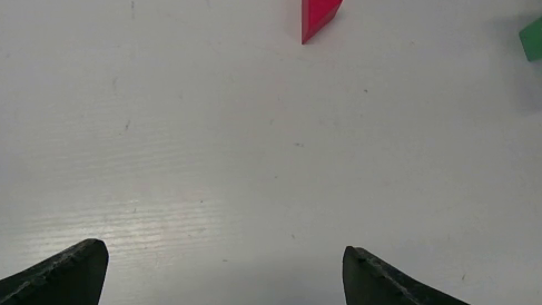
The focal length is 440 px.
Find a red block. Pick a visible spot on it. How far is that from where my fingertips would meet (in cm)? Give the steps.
Where the fingertips would meet: at (221, 253), depth ≈ 14.9 cm
Red block: at (322, 0), depth ≈ 35.4 cm
Forward = object depth - fingertip depth = 35.4 - 14.9 = 20.5 cm
Right of the fingertips ≈ 7.4 cm
Down from the fingertips ≈ -18.3 cm
Straight-line distance = sqrt(forward^2 + right^2 + down^2) = sqrt(20.5^2 + 7.4^2 + (-18.3)^2) = 28.5 cm
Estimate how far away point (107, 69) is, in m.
0.362
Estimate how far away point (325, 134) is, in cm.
37.0
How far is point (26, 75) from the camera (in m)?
0.356
